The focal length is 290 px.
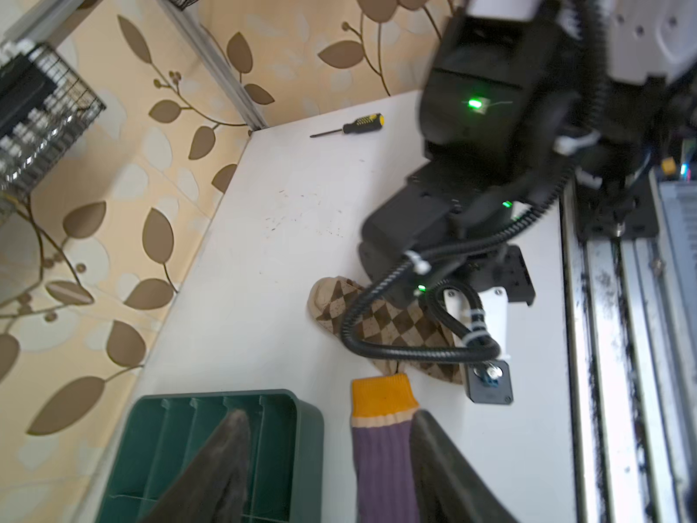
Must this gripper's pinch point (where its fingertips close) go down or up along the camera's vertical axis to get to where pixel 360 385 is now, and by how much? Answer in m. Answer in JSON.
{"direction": "down", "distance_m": 0.098}

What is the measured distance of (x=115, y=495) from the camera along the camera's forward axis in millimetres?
380

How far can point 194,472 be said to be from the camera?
6.5 centimetres

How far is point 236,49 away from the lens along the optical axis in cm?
70.9

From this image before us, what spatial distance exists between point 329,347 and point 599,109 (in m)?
0.37

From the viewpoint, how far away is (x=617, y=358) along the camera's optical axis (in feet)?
1.01

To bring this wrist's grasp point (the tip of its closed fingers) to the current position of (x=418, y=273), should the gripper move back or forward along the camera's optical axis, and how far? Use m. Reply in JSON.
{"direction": "forward", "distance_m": 0.088}

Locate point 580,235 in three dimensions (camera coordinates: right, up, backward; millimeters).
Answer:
(275, 29, -366)

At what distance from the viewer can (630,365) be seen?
30.3cm

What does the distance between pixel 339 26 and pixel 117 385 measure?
0.84 m

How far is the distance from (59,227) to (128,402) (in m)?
0.34

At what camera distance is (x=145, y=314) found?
61.2cm

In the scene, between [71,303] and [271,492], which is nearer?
[271,492]

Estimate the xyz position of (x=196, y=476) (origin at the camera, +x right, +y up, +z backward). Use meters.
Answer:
(-0.035, -0.046, -0.064)

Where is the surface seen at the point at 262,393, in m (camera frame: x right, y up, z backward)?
(-0.105, -0.149, -0.347)

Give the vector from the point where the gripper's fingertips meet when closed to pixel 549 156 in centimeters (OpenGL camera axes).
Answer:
(11.1, 10.2, -6.5)

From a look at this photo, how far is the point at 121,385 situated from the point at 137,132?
1.628ft

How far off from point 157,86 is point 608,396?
90.2cm

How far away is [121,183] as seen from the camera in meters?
0.57

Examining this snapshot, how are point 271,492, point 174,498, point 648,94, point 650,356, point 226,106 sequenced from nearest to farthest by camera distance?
point 174,498
point 648,94
point 650,356
point 271,492
point 226,106

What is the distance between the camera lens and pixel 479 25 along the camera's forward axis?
16.4 cm

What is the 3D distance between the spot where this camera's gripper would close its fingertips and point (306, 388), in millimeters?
353

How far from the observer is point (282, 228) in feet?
1.93

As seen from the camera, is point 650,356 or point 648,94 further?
point 650,356

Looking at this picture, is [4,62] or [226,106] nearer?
[4,62]

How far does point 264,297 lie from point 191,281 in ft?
0.74

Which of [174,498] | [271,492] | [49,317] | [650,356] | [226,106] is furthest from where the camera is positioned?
[226,106]
